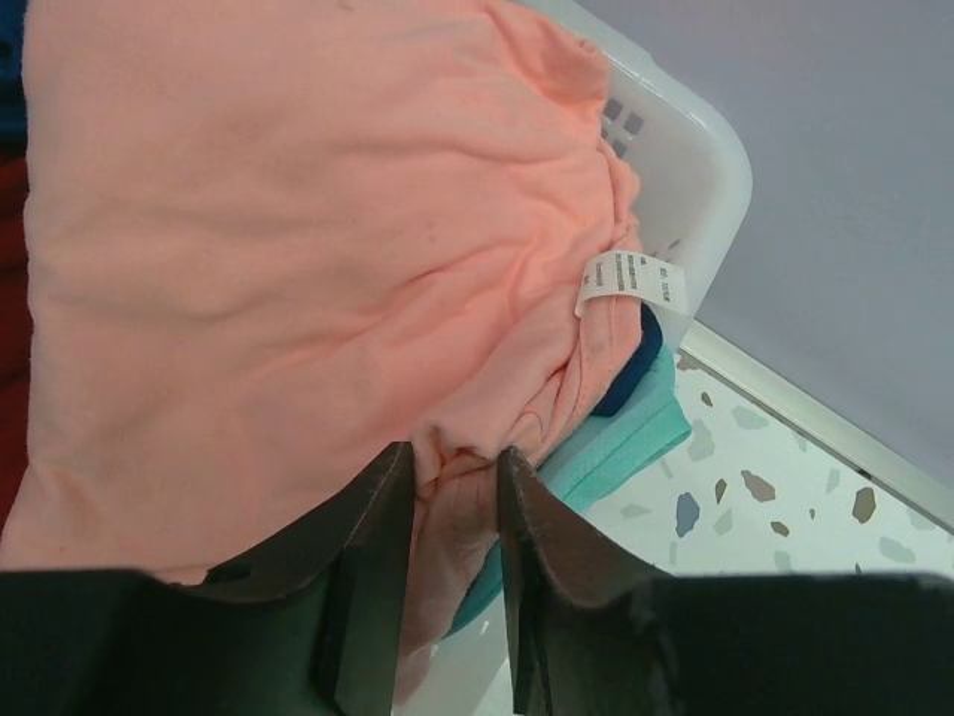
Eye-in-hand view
Input: The white bin at x=683, y=149 — left of the gripper or not? Reply YES or NO.
Output: NO
Input: What is the remaining forward travel for the fingers to reach the white bin at x=683, y=149? (Unit: inches) Reply in plain English.
Output: Along the tool axis, the white bin at x=683, y=149 sits beyond the tool tip by 5.1 inches.
